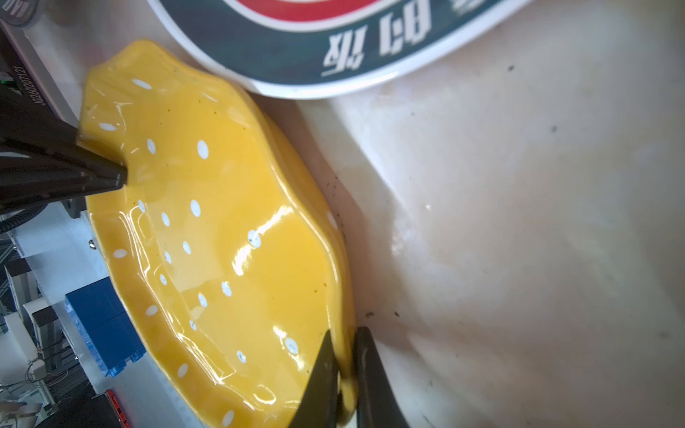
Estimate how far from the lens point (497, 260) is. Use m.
0.069 meters
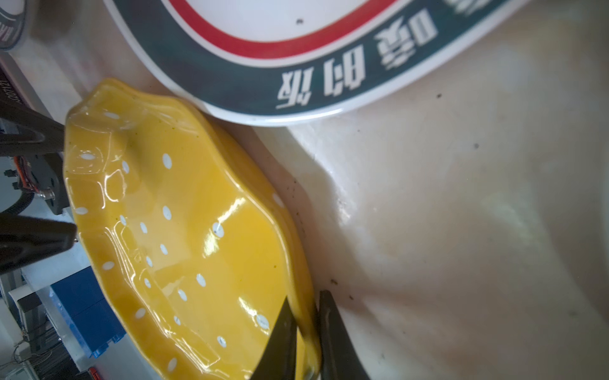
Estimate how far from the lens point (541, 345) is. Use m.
0.065 meters
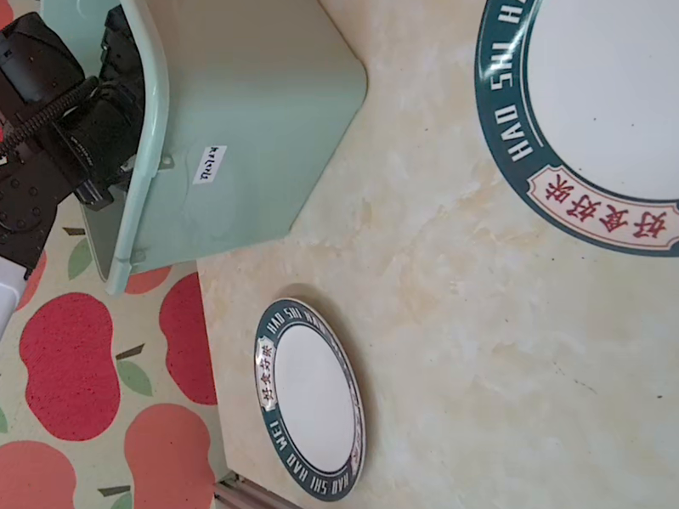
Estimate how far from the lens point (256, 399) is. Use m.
0.690 meters
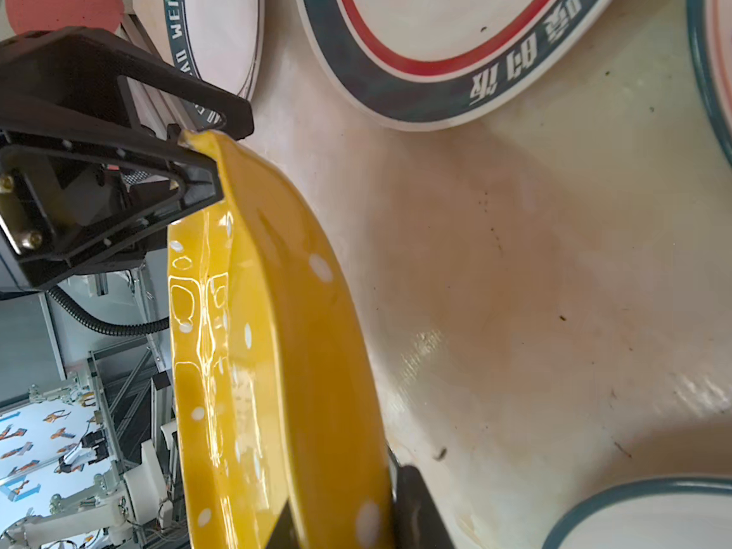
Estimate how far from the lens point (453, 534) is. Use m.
0.243 meters
